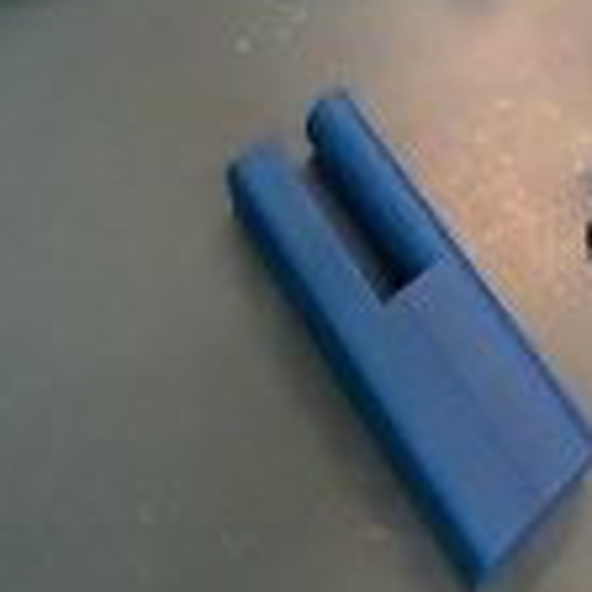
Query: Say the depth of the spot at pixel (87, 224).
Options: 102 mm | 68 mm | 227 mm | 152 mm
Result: 227 mm
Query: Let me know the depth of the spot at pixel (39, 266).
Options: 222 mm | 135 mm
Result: 222 mm
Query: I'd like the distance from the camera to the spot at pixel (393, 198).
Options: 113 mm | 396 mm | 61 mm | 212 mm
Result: 212 mm
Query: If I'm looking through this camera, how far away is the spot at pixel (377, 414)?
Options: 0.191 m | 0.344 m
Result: 0.191 m
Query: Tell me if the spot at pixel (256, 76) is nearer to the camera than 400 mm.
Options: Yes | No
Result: Yes
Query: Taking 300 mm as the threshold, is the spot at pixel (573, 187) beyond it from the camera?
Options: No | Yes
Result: No
